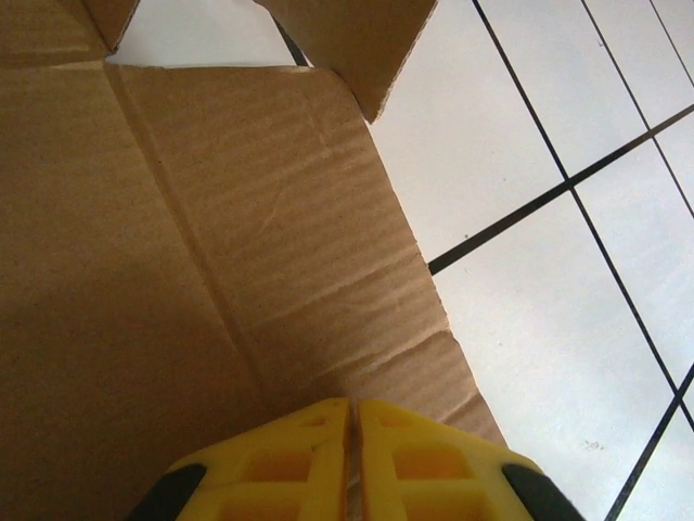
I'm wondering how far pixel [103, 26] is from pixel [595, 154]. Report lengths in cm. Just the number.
19.8
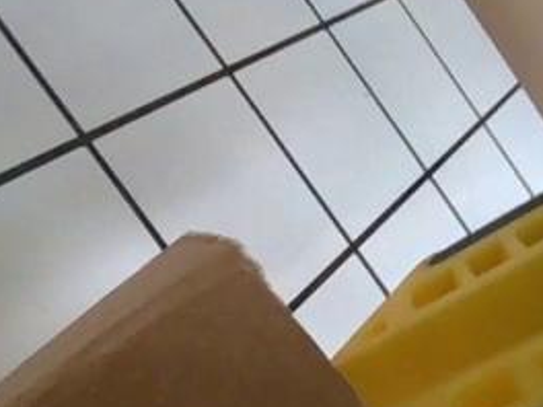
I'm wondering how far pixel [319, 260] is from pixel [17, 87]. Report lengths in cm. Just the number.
14.8
